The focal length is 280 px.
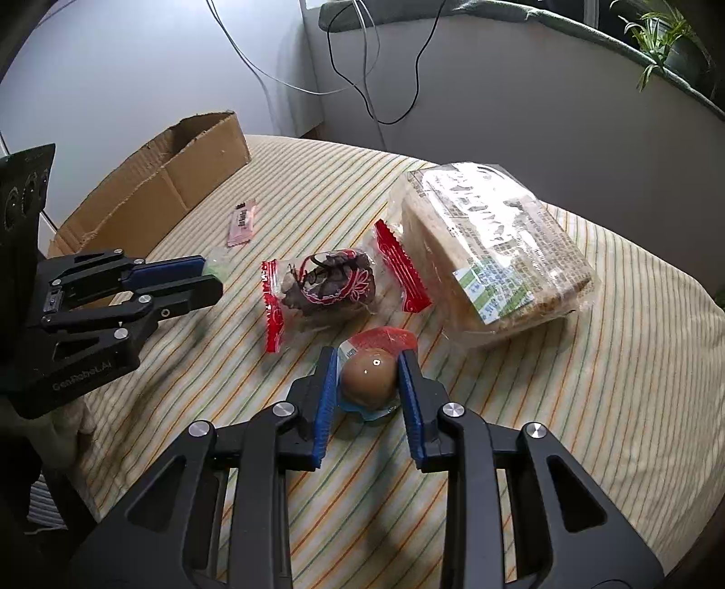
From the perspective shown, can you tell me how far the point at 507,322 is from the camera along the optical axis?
108mm

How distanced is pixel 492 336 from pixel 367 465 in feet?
0.263

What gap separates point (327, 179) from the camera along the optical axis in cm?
23.2

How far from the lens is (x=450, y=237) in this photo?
13.5 centimetres

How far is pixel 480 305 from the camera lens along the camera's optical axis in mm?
115

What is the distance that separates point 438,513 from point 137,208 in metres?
0.302

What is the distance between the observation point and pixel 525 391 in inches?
4.61

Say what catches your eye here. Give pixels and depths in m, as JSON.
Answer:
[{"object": "sealed pack", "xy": [368, 377], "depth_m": 0.111}]

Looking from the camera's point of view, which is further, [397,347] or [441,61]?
[441,61]

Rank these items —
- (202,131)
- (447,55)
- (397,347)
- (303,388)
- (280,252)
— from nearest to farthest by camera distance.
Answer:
(303,388) < (397,347) < (280,252) < (202,131) < (447,55)

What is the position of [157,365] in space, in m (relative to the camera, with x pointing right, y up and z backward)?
(-0.139, -0.053, -0.143)

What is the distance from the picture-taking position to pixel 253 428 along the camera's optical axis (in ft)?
0.221

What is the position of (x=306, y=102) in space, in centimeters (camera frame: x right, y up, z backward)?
(-13.8, 44.2, -55.3)

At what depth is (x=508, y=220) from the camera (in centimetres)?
13.6

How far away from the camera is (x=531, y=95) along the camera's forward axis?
0.336 meters

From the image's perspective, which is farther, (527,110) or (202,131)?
(527,110)

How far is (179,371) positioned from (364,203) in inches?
6.96

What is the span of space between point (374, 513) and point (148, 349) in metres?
0.177
